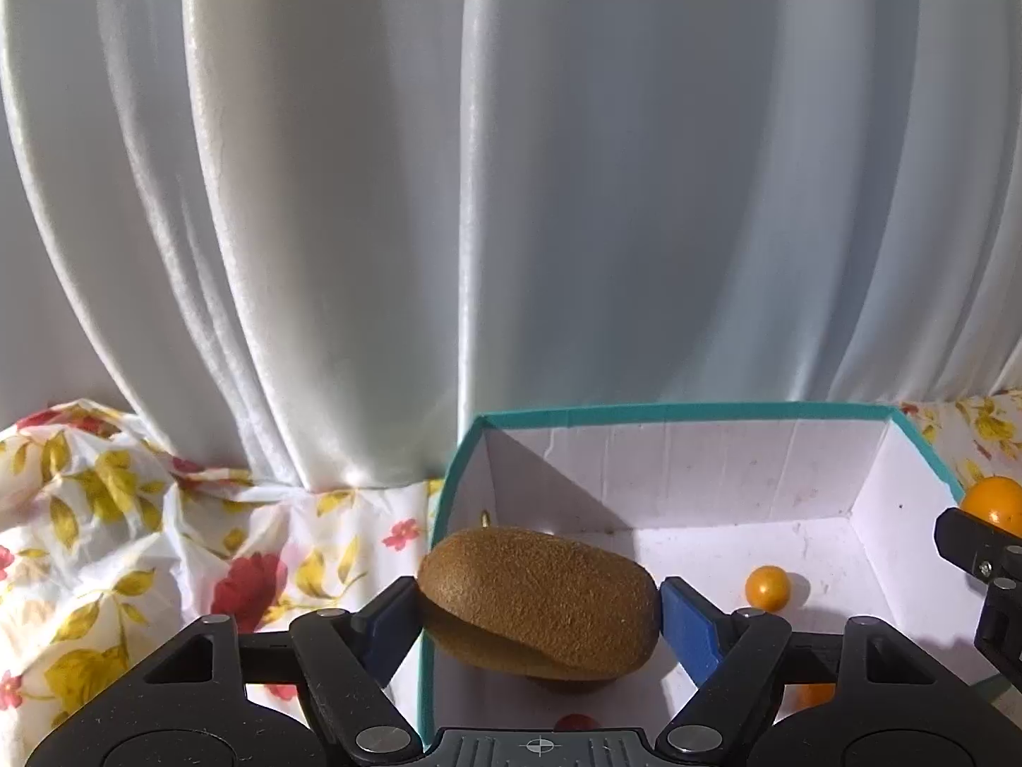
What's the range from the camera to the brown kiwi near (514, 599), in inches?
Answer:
5.0 inches
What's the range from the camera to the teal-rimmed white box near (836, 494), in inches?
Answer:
13.8 inches
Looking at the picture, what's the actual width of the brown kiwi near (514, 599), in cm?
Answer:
3.8 centimetres
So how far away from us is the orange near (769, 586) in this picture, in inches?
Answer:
11.7 inches
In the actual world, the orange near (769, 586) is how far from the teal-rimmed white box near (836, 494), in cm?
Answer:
11.0 centimetres
